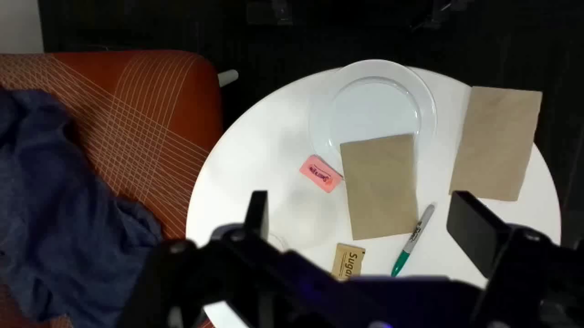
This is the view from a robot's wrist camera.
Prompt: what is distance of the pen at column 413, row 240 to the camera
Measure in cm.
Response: about 53.1 cm

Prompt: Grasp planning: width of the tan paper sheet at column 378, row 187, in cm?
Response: about 10.4 cm

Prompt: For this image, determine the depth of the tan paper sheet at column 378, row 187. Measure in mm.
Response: about 516 mm

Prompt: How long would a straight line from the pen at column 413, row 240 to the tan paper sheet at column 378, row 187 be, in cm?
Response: about 10.5 cm

